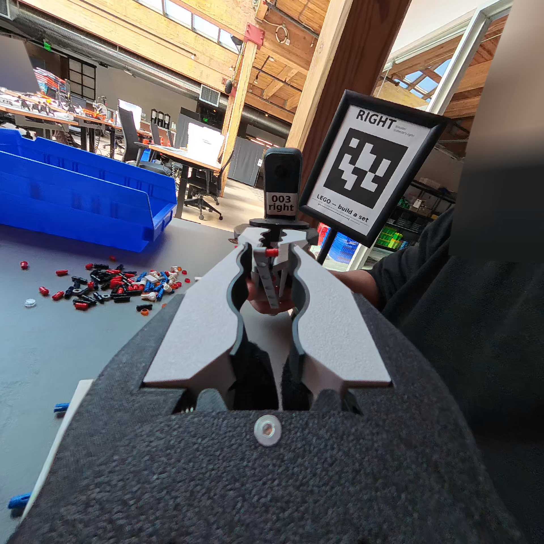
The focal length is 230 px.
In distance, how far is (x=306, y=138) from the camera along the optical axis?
0.708 metres

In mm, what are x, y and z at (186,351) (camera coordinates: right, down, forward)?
(-27, 25, 71)

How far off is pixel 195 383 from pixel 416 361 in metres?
0.065

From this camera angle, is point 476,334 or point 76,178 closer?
point 476,334

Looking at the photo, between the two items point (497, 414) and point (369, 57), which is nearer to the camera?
point (497, 414)

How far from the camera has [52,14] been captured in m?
4.571

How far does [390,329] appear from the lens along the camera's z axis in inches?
3.13

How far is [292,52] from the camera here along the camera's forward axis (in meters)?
4.340

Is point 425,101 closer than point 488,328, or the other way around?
point 488,328

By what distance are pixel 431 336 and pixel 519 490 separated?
0.471ft

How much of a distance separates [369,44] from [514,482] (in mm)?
921

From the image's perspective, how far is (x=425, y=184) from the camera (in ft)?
15.448

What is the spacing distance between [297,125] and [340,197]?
1.097ft

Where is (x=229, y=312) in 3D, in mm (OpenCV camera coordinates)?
(-16, 15, 85)

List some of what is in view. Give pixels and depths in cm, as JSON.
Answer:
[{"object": "grey table", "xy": [88, 338], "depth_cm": 20.9}, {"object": "red pin", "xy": [271, 252], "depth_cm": 15.1}]

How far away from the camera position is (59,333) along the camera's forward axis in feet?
0.669

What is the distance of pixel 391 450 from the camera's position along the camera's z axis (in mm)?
47

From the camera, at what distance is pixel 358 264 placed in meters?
2.477
